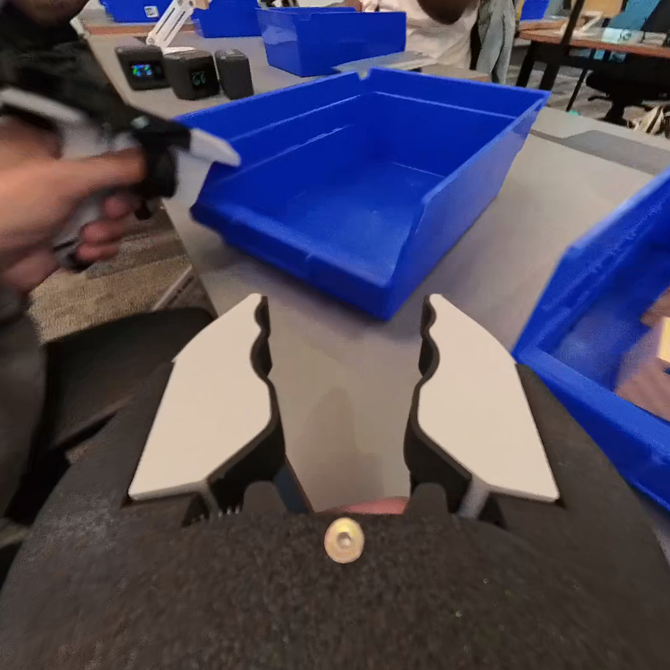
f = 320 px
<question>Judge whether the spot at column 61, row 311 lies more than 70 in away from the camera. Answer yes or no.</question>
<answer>no</answer>
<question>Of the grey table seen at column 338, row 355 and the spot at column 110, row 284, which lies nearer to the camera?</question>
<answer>the grey table seen at column 338, row 355</answer>
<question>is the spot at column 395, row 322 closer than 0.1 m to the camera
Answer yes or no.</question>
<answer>no</answer>
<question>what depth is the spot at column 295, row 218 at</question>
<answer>334 mm</answer>
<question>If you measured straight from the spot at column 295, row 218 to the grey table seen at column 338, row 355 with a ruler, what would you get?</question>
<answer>185 mm</answer>
